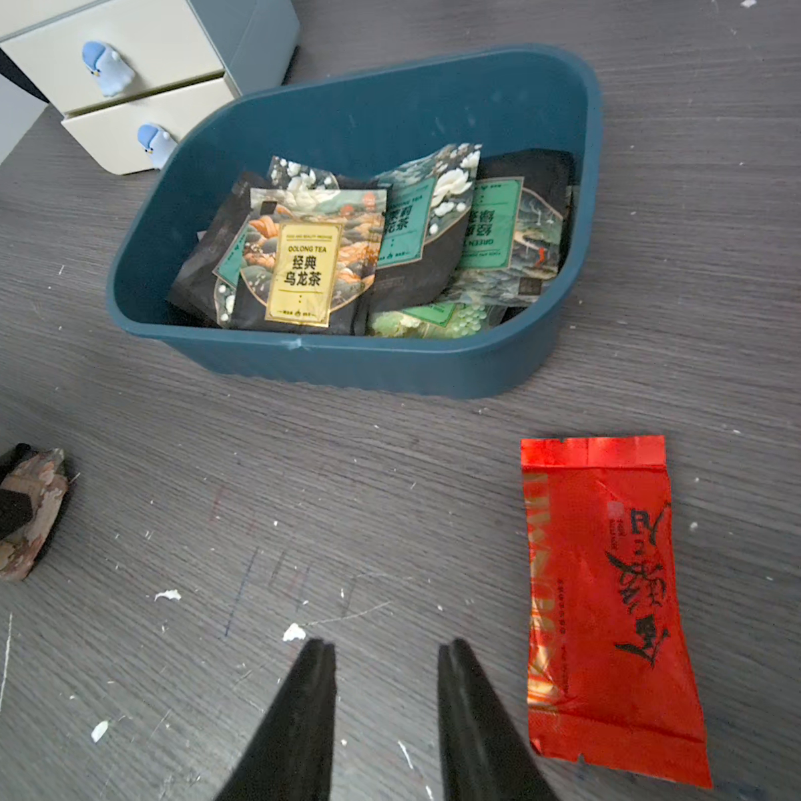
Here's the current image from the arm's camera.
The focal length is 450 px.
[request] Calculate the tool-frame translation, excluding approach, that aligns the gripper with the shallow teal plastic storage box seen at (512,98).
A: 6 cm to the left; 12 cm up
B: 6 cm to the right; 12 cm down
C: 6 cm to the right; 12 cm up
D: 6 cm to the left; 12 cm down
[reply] C
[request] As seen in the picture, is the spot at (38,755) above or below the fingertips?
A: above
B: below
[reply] B
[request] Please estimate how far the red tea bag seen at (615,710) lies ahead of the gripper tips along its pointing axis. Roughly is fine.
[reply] 3 cm
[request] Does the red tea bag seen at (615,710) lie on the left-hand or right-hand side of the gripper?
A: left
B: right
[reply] B
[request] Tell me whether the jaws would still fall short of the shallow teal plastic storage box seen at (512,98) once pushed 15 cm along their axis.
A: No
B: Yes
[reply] B
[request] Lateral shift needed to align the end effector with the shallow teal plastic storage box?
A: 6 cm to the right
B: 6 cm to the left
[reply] A
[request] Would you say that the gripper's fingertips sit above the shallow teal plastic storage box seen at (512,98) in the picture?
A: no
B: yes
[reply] A
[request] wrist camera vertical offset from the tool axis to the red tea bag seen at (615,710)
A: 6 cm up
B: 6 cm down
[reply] B
